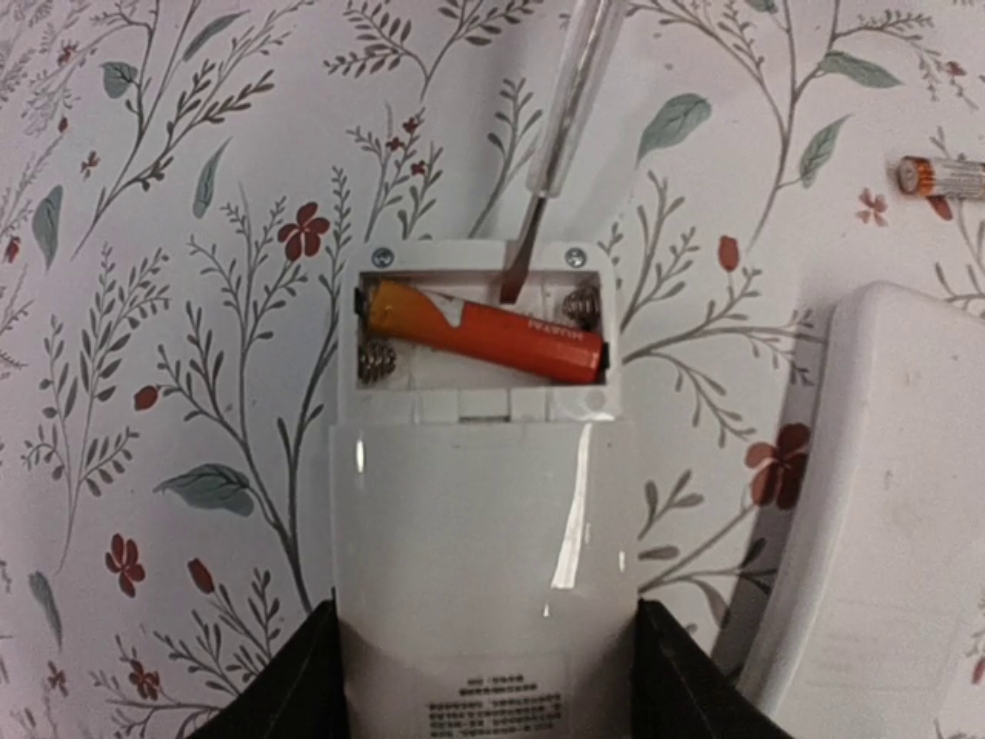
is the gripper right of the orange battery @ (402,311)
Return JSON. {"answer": true}
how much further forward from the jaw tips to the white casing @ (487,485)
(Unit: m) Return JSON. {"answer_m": 0.007}
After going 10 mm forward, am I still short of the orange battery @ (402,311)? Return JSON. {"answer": true}
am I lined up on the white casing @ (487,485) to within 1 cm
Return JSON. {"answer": false}
